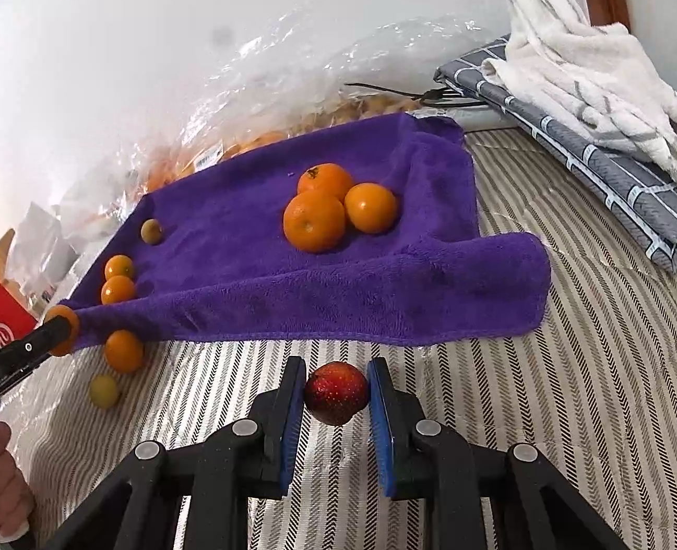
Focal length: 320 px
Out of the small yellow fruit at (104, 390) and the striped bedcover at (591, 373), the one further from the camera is the small yellow fruit.
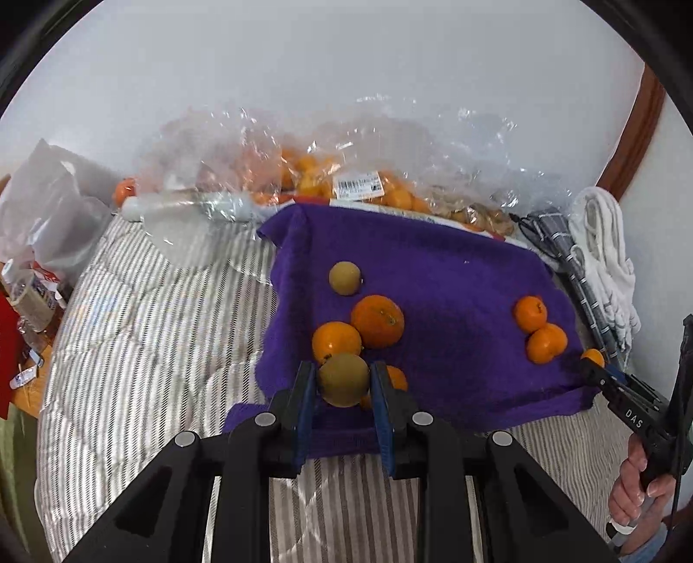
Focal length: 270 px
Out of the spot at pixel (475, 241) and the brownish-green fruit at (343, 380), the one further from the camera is the spot at pixel (475, 241).
